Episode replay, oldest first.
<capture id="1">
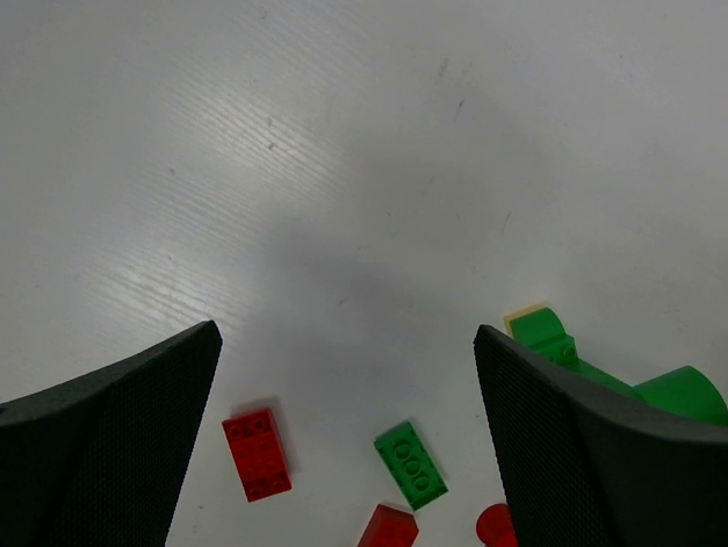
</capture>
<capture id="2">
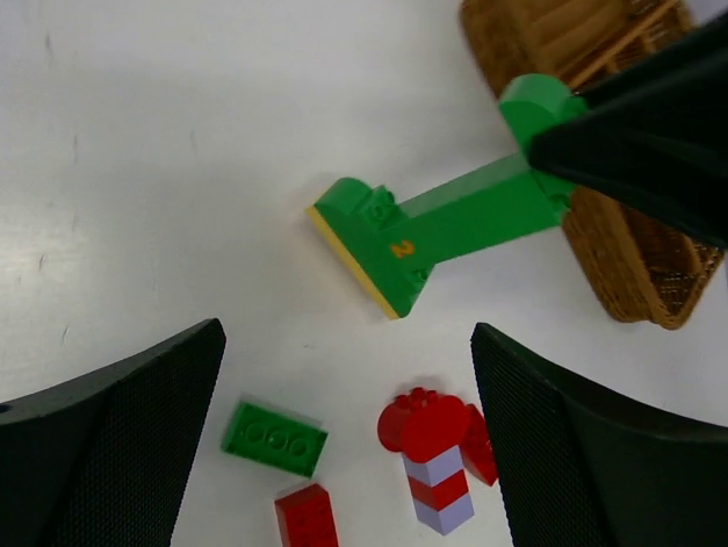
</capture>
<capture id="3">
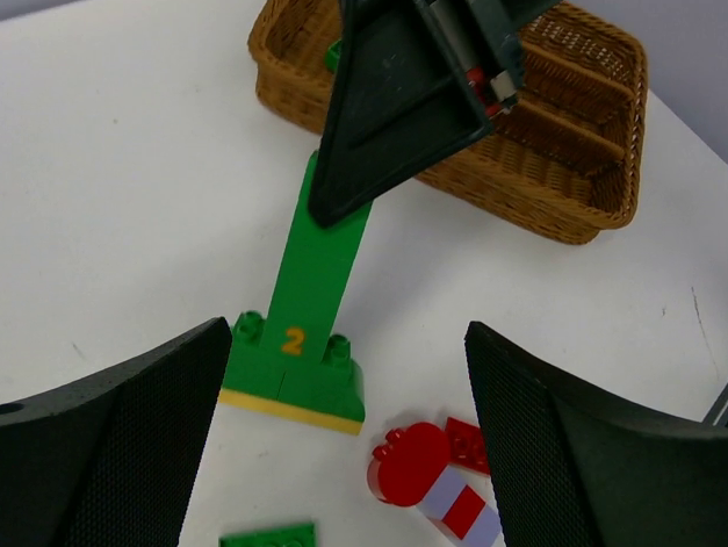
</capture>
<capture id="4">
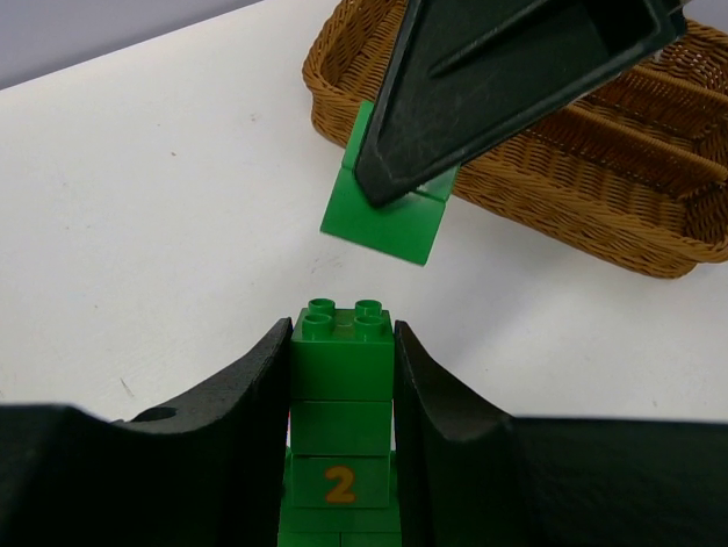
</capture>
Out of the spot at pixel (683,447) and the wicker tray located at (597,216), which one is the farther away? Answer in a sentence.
From the camera's viewpoint, the farther of the spot at pixel (683,447) and the wicker tray located at (597,216) is the wicker tray located at (597,216).
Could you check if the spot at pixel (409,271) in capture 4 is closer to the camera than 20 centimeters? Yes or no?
no
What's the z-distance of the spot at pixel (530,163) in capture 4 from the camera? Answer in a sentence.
In camera coordinates, the spot at pixel (530,163) in capture 4 has a depth of 44.1 centimeters.
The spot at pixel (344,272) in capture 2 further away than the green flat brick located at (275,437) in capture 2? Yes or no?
yes
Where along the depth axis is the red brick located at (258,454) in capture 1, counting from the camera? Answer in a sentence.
From where the picture was taken, the red brick located at (258,454) in capture 1 is about 30.8 centimeters away.
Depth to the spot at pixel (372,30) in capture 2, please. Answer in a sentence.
The camera depth at the spot at pixel (372,30) in capture 2 is 35.8 centimeters.
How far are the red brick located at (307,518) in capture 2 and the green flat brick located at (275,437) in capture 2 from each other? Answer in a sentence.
A straight line from the red brick located at (307,518) in capture 2 to the green flat brick located at (275,437) in capture 2 would be 5.3 centimeters long.
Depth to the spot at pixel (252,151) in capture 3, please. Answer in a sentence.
The z-distance from the camera to the spot at pixel (252,151) in capture 3 is 42.1 centimeters.
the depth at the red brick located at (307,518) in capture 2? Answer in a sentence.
The range from the camera to the red brick located at (307,518) in capture 2 is 27.9 centimeters.
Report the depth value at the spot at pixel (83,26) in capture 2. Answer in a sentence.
The camera is separated from the spot at pixel (83,26) in capture 2 by 25.3 centimeters.
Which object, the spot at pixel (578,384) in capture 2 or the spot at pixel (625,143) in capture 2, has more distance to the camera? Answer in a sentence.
Comparing the spot at pixel (578,384) in capture 2 with the spot at pixel (625,143) in capture 2, the object at greater depth is the spot at pixel (625,143) in capture 2.
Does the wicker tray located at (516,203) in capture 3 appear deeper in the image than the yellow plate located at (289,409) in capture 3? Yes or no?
yes
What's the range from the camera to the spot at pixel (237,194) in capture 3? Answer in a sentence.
The depth of the spot at pixel (237,194) in capture 3 is 40.1 centimeters.
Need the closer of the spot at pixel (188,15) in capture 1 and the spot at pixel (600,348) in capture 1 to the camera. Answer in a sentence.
Looking at the spot at pixel (188,15) in capture 1 and the spot at pixel (600,348) in capture 1, the camera sits closer to the spot at pixel (188,15) in capture 1.
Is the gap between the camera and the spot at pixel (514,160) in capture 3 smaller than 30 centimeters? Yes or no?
no
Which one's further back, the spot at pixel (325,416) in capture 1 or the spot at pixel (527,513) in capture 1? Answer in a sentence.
As for the spot at pixel (325,416) in capture 1 and the spot at pixel (527,513) in capture 1, the farther away is the spot at pixel (325,416) in capture 1.
